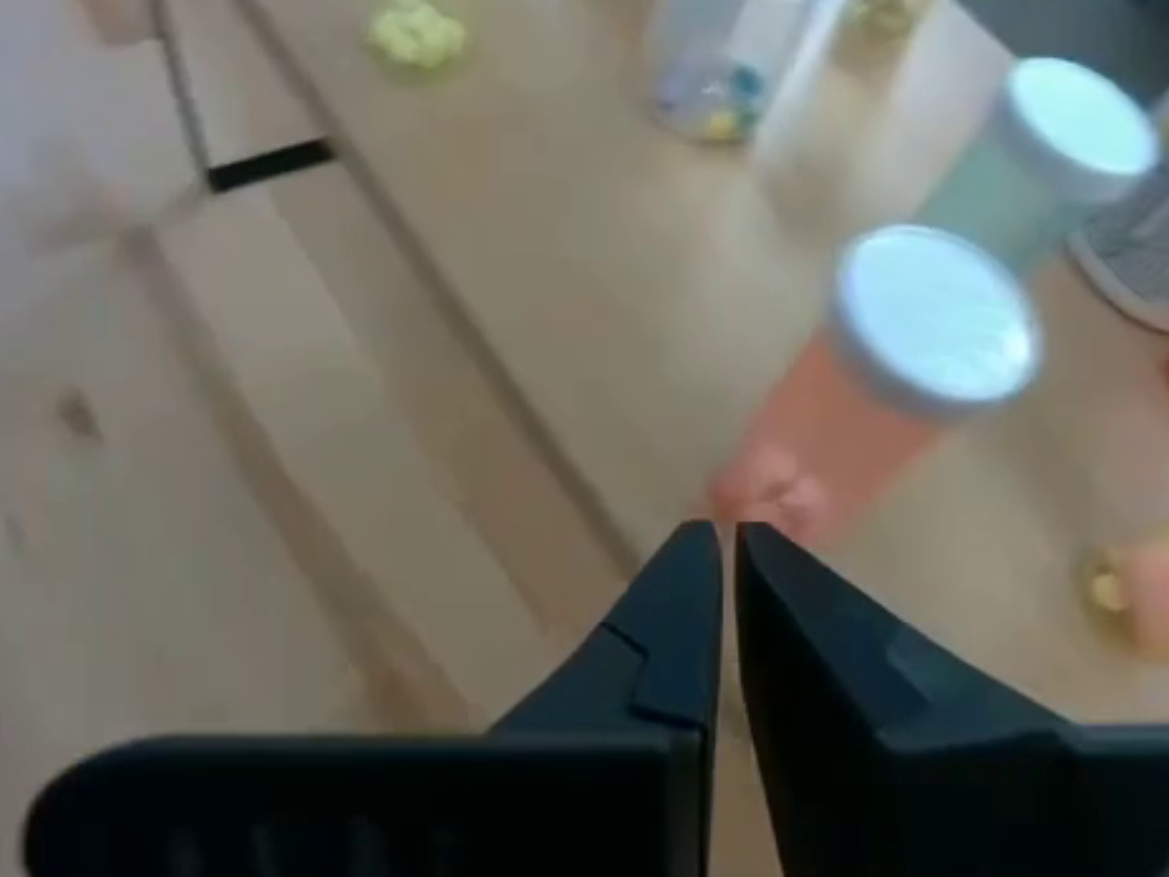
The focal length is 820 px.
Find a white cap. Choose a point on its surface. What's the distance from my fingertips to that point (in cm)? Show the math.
Where the fingertips would meet: at (744, 566), depth ≈ 10.9 cm
White cap: at (935, 321), depth ≈ 9.9 cm
Forward = object depth - fingertip depth = 9.9 - 10.9 = -1.0 cm
Right of the fingertips ≈ 2.2 cm
Down from the fingertips ≈ -3.1 cm
Distance = √(forward² + right² + down²) = √((-1.0)² + 2.2² + (-3.1)²) = 3.9 cm
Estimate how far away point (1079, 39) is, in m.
2.196
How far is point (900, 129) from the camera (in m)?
0.215
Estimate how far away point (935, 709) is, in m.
0.061
